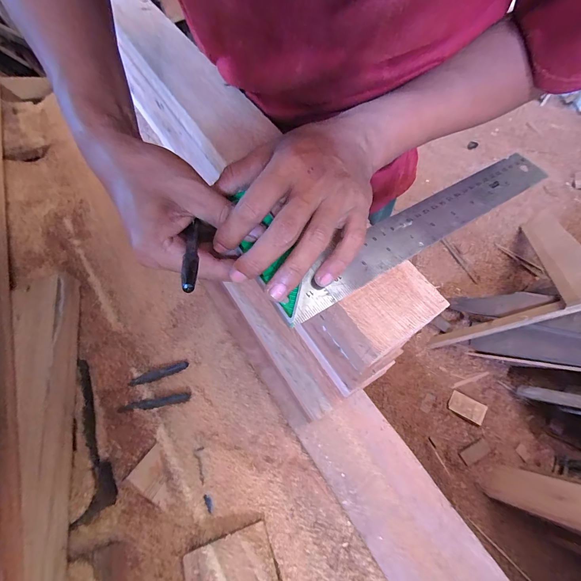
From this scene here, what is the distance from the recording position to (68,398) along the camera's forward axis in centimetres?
47.5

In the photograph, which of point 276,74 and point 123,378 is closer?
point 276,74

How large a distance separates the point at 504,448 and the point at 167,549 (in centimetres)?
119.7

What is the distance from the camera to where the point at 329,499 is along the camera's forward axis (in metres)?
0.410

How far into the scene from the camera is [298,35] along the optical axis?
206 mm

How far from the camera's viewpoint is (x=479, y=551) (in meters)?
0.383

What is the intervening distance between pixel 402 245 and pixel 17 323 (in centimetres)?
61.4

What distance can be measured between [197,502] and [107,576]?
0.422 feet

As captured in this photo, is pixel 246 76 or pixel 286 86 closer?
pixel 286 86

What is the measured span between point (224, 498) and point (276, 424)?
12.5 centimetres

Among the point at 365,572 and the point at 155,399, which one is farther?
the point at 155,399

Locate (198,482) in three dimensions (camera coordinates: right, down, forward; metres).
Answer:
(-0.142, 0.295, 0.460)

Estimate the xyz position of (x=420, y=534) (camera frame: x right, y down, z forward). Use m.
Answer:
(0.169, 0.319, 0.392)

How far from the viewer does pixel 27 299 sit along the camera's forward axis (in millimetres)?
532

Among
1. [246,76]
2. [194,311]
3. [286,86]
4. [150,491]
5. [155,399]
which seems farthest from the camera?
[194,311]

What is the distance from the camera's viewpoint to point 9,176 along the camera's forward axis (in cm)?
72.9

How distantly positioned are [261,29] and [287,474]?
1.669ft

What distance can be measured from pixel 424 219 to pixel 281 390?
0.335m

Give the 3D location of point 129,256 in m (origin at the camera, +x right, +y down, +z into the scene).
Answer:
(-0.351, -0.075, 0.655)

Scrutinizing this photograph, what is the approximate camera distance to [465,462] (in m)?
1.068

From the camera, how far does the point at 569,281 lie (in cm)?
114.2

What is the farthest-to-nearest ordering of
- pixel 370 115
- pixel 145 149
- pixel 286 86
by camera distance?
pixel 286 86 > pixel 370 115 > pixel 145 149

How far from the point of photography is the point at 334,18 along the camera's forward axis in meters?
0.183
